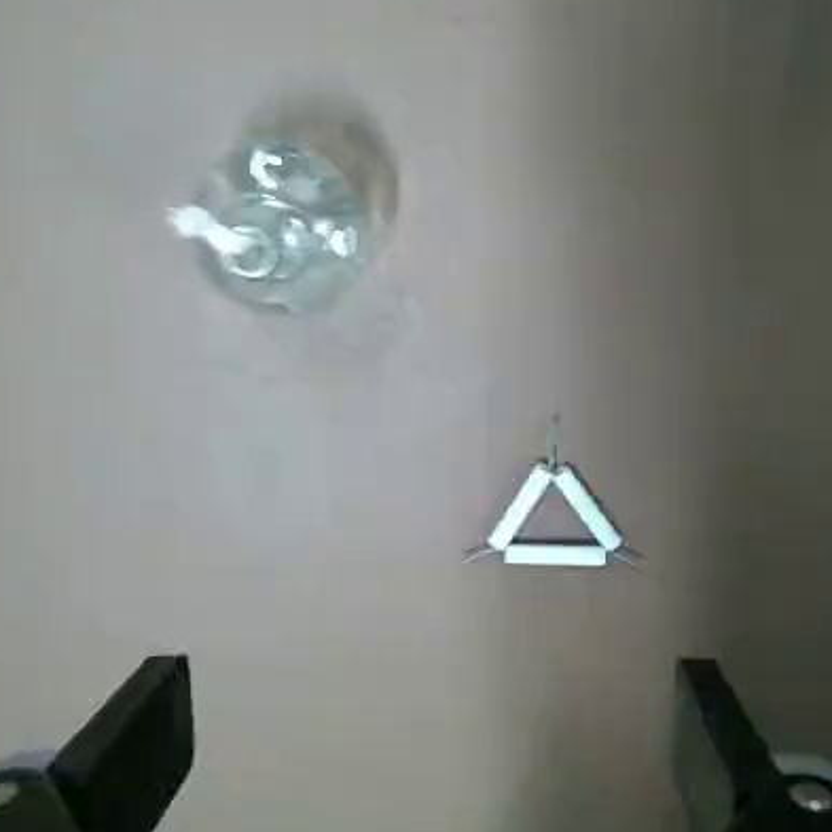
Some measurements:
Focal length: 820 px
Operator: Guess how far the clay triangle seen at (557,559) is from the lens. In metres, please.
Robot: About 0.466m from the camera.
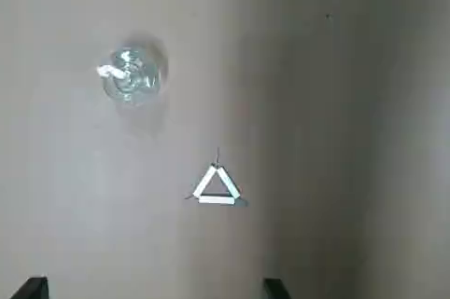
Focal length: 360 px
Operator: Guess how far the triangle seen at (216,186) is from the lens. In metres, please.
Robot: About 0.577m from the camera.
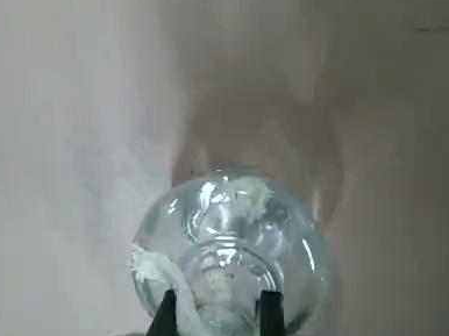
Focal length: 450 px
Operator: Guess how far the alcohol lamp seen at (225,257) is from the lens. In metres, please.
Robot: About 0.165m from the camera.
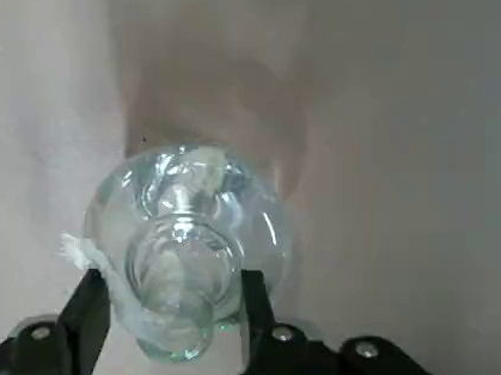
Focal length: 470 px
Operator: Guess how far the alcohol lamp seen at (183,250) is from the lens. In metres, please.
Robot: About 0.158m from the camera.
